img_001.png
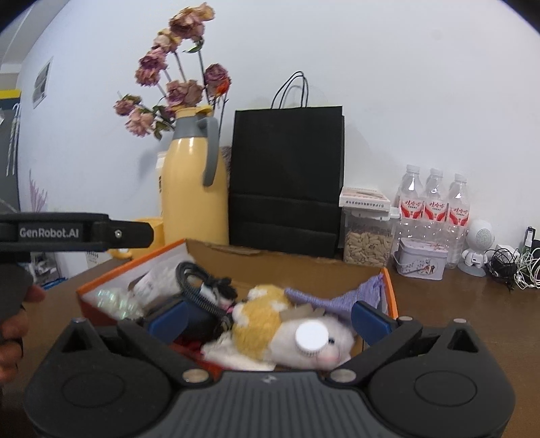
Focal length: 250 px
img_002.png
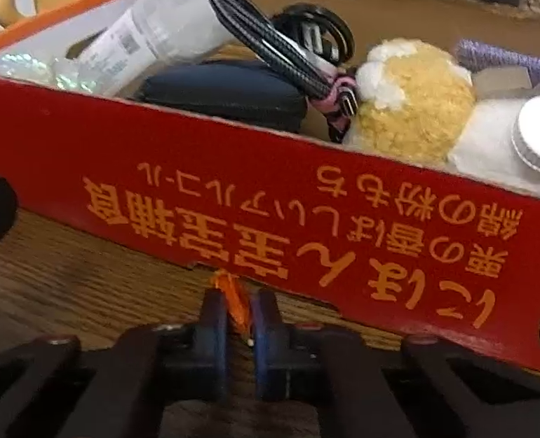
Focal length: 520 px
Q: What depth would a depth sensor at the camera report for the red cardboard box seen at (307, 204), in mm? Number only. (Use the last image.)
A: 154
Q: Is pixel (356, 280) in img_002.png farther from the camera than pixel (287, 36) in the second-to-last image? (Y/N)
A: N.
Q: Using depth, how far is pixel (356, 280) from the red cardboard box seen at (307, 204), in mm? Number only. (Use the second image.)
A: 31
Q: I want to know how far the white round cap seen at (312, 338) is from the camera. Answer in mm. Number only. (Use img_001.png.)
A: 197
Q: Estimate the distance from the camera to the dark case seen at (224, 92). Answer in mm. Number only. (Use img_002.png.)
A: 205
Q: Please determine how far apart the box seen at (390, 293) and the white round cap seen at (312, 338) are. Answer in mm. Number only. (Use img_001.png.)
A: 112
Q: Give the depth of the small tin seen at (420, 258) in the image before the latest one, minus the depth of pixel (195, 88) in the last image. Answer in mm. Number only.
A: 227
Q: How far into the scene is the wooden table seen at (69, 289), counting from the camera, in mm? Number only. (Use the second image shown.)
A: 188
